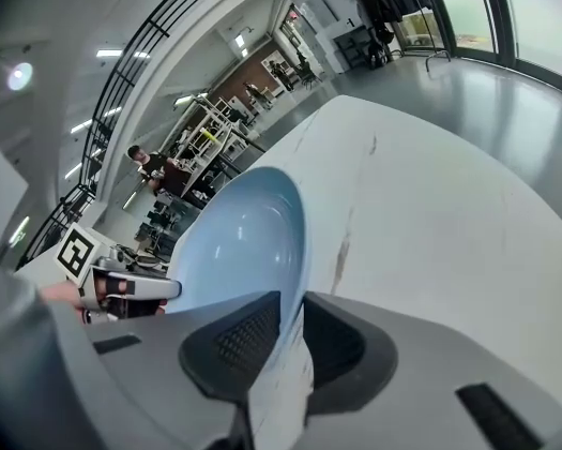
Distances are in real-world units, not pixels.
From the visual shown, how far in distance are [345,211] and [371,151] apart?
87 millimetres

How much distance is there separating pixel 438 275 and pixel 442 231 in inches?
1.31

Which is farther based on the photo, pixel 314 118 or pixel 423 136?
pixel 314 118

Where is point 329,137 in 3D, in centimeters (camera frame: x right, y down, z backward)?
(7.8, -14.3, -23.6)

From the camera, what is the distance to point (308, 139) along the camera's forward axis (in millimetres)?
275

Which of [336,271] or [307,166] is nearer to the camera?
[336,271]

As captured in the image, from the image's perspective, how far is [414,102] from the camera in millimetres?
1009

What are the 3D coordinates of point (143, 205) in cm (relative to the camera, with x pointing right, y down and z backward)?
(-508.3, -65.6, -504.7)

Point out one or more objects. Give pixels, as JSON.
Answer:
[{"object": "blue plate", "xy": [242, 245]}]

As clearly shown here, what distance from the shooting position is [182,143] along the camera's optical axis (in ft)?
10.615

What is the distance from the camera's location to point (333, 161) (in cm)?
20.3

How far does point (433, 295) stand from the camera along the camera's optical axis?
77 millimetres

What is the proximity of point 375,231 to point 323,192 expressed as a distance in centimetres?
8.3

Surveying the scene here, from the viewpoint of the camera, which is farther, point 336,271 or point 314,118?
point 314,118

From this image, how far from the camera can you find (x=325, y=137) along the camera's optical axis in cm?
24.1

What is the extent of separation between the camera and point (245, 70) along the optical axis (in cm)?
381.3

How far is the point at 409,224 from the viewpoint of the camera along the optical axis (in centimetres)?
10.7

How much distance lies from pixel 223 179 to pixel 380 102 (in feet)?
10.526
